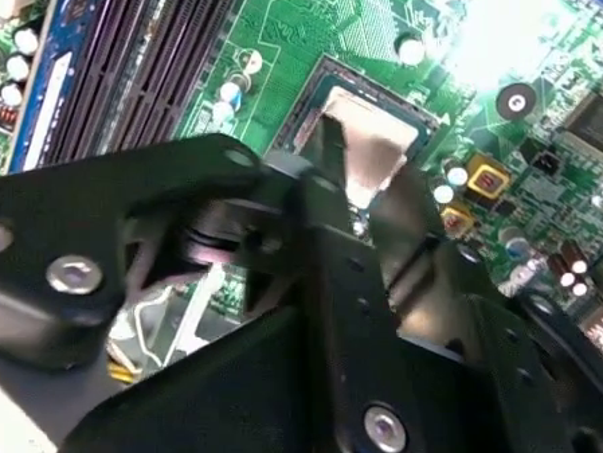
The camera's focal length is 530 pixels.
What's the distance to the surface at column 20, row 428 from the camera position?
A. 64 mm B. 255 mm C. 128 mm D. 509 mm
A

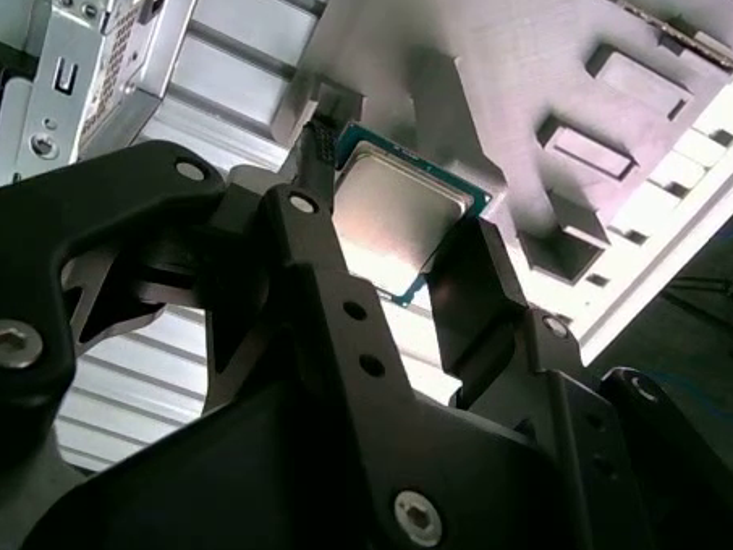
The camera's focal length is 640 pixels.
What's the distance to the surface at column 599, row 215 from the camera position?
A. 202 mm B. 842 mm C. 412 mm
C

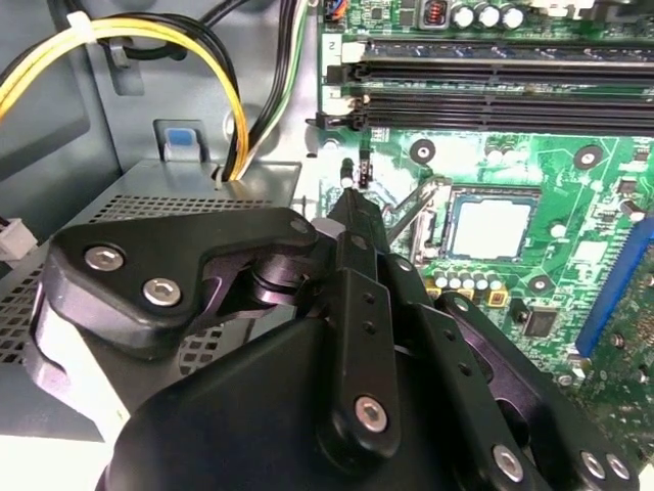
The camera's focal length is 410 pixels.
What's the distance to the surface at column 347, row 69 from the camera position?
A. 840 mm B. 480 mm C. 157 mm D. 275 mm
C

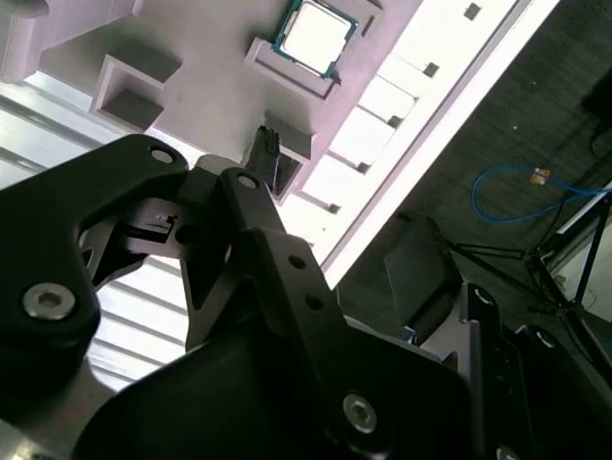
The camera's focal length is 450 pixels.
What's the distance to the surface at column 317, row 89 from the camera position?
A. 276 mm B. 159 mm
A

